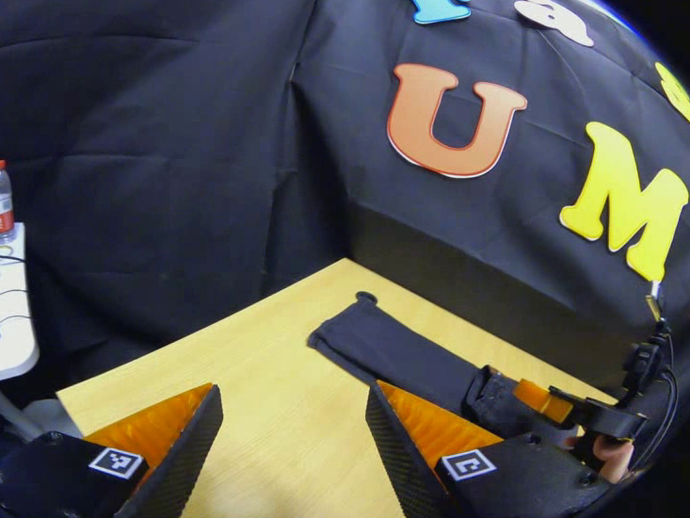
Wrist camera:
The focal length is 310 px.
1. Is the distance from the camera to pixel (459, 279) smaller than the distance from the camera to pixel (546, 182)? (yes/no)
No.
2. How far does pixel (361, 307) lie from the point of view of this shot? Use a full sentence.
From the lens, pixel (361, 307) is about 23.8 in away.
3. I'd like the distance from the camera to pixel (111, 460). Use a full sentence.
From where the picture was taken, pixel (111, 460) is about 1.9 in away.
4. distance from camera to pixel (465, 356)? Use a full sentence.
Pixel (465, 356) lies at roughly 22.9 in from the camera.
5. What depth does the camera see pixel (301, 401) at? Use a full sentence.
The z-distance from the camera to pixel (301, 401) is 14.1 in.
